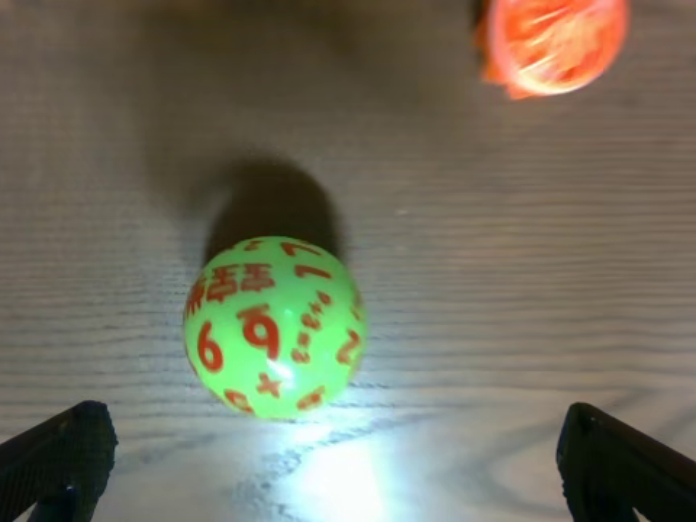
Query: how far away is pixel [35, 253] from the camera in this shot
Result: That's 7.4in.
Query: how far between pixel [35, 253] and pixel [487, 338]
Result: They're about 8.0in apart.
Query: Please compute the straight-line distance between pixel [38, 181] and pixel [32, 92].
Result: ~1.4in
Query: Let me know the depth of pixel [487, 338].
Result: 9.0in.
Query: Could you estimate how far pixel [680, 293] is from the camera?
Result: Maybe 9.5in.
